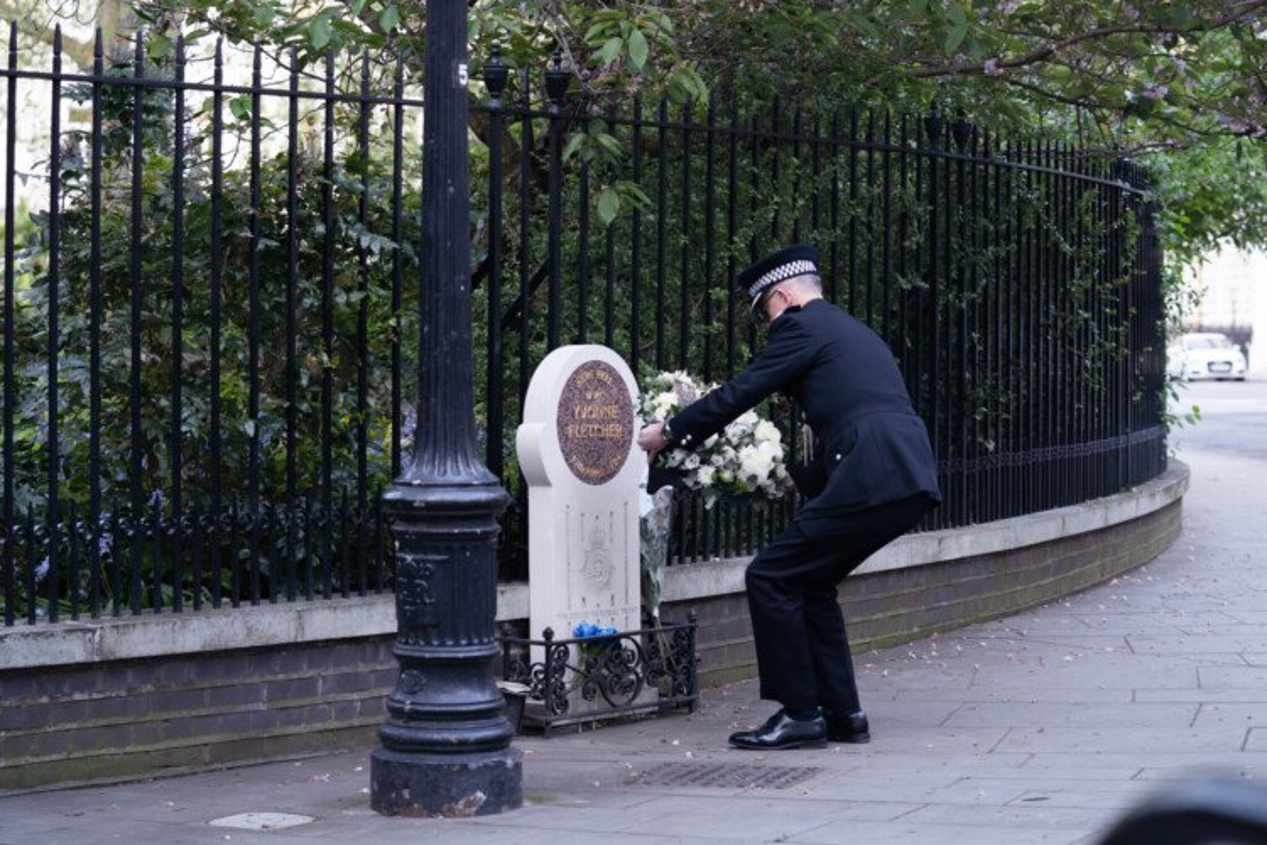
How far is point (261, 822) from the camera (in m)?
11.205
